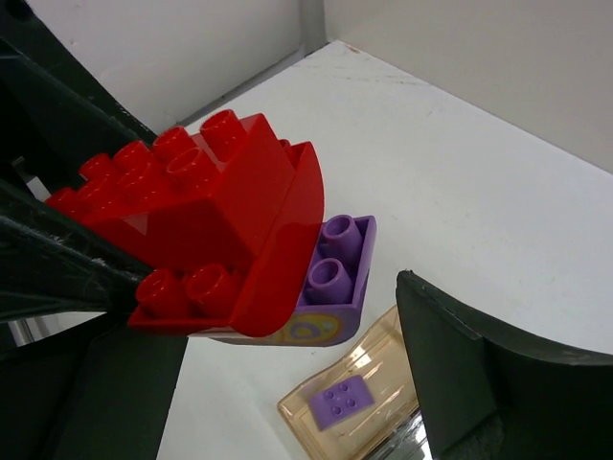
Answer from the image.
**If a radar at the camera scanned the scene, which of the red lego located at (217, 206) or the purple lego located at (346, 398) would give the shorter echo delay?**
the red lego

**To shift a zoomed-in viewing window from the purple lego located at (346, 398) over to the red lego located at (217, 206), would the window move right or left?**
left

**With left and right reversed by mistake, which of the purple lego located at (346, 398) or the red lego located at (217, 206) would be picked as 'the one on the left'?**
the purple lego

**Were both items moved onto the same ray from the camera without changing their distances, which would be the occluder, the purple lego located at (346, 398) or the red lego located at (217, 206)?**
the red lego

